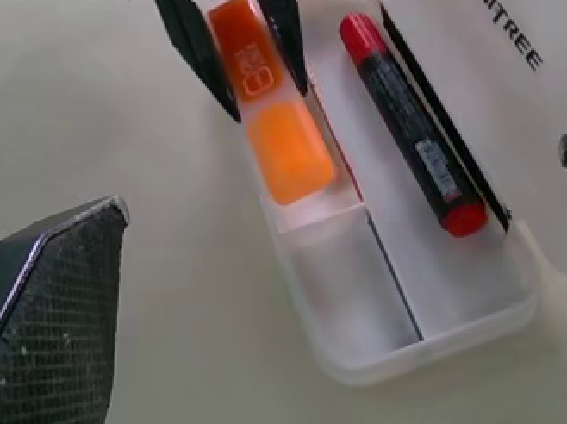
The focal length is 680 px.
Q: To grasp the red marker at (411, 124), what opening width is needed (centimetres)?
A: I'd estimate 1.8 cm.
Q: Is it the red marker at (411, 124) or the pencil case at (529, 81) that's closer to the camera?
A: the pencil case
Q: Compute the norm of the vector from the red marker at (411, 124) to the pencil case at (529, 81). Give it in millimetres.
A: roughly 60 mm
